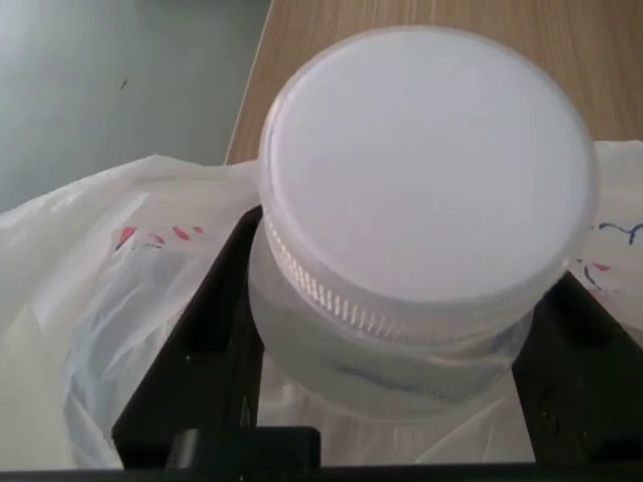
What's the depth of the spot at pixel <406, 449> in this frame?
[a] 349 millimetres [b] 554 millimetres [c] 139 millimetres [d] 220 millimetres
[d] 220 millimetres
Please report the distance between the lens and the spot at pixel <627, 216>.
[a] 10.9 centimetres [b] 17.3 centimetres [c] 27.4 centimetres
[b] 17.3 centimetres
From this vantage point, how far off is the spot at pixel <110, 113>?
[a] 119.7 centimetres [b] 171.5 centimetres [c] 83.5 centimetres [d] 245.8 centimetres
[a] 119.7 centimetres
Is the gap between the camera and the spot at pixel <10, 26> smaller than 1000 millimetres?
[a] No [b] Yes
[a] No
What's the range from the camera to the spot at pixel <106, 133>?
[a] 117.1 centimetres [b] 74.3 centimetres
[a] 117.1 centimetres
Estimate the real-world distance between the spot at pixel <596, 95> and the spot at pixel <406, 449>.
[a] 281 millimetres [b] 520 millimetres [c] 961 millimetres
[a] 281 millimetres
